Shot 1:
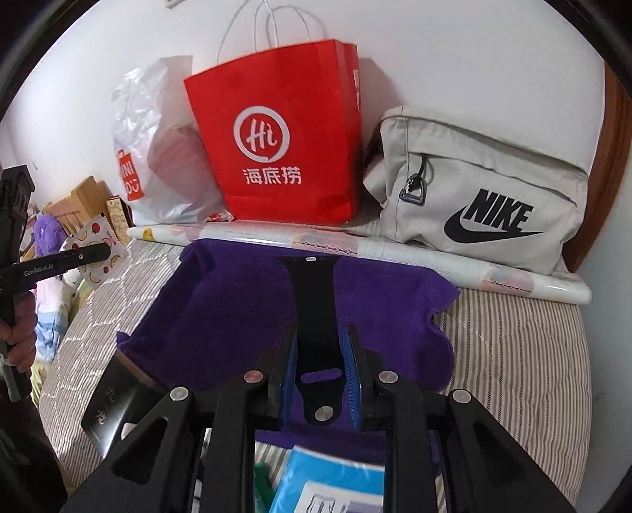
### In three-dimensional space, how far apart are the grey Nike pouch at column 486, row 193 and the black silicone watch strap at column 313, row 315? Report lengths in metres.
roughly 0.246 m

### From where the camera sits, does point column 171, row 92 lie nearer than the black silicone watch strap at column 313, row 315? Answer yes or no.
no

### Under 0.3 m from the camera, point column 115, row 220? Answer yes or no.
no

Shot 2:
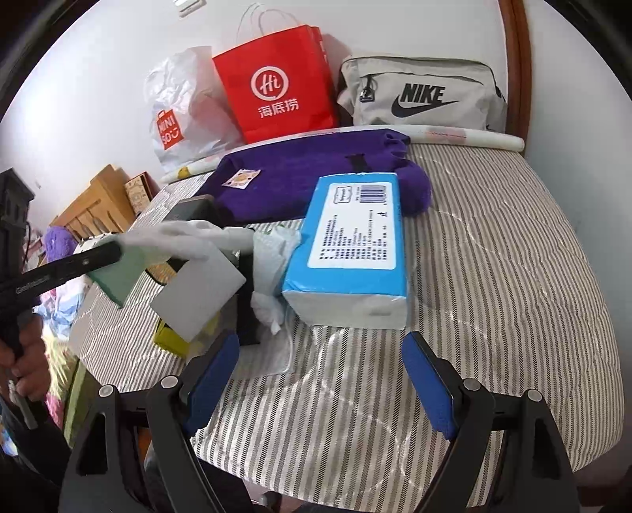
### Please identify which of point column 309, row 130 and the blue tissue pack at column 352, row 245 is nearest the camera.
the blue tissue pack at column 352, row 245

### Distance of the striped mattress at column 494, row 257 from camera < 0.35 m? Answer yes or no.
yes

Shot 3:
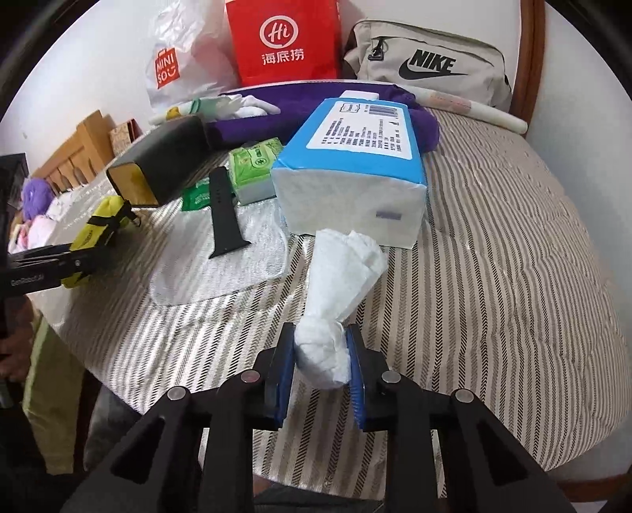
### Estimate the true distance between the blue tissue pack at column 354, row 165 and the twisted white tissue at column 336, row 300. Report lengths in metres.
roughly 0.070 m

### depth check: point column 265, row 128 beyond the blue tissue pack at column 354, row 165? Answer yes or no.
yes

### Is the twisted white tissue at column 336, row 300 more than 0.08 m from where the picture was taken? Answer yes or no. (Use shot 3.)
yes

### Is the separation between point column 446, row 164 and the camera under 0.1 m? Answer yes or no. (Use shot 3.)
no

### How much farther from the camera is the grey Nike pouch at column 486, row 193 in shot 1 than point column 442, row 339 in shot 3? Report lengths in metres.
0.101 m

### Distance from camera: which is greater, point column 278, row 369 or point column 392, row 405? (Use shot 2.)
point column 278, row 369

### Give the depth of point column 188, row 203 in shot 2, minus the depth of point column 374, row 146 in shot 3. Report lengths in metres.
0.170 m

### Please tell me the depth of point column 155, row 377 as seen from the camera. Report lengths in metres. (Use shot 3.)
roughly 0.115 m

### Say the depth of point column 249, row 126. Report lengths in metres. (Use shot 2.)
roughly 0.496 m

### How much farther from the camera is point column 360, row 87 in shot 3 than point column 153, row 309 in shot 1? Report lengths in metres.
0.079 m

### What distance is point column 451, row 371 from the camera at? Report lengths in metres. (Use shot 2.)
roughly 0.076 m

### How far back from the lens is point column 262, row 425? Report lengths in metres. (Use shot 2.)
roughly 0.164 m

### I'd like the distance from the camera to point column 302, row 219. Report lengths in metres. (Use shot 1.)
roughly 0.373 m

